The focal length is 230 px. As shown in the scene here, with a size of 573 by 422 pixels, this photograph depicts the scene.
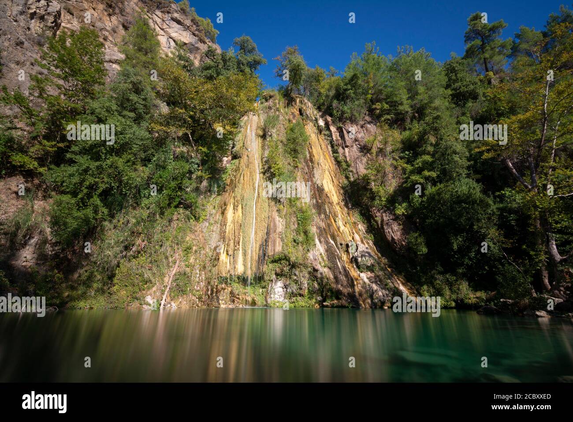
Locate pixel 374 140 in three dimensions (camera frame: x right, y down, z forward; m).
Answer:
(9.15, -7.32, 24.20)

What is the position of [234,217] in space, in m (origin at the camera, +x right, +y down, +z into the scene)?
(-3.38, 0.42, 15.27)

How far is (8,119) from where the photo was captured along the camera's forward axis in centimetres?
1284

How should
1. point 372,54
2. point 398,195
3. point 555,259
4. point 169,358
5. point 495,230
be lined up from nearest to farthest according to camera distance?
point 169,358 → point 555,259 → point 495,230 → point 398,195 → point 372,54

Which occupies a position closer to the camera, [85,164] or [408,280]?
[85,164]

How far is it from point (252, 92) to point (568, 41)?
18.7 metres

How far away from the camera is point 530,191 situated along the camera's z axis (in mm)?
13641

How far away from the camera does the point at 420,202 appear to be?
1880cm

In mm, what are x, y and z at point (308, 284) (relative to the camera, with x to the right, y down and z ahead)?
(1357, 4538, 14547)

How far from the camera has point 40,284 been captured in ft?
34.9

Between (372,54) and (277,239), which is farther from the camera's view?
(372,54)

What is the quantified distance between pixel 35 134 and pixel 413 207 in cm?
2530

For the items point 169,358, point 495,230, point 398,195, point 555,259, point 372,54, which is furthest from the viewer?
point 372,54

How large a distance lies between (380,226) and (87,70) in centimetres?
2324

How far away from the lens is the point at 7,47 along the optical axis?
565 inches

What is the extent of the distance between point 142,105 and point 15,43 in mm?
7953

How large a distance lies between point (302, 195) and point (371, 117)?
15.9 metres

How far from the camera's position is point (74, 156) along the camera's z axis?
40.1 ft

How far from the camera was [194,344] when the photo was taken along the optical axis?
504 centimetres

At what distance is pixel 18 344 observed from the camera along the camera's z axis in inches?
185

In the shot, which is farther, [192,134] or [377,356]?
[192,134]

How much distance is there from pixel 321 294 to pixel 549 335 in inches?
376
